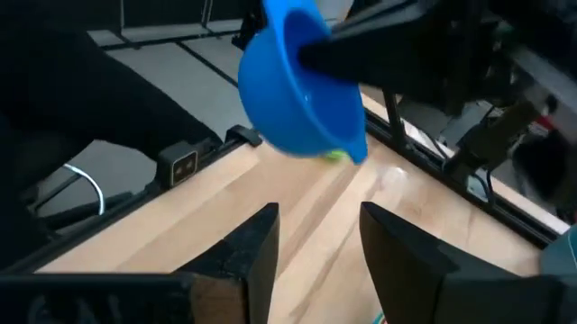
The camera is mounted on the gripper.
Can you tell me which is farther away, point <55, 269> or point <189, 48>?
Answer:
Point <189, 48>.
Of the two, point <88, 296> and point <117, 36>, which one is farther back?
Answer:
Point <117, 36>.
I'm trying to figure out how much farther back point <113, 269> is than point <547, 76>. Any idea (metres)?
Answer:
0.202 m.
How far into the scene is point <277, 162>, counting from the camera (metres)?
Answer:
0.501 m.
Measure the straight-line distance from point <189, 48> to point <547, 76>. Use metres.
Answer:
2.528 m.
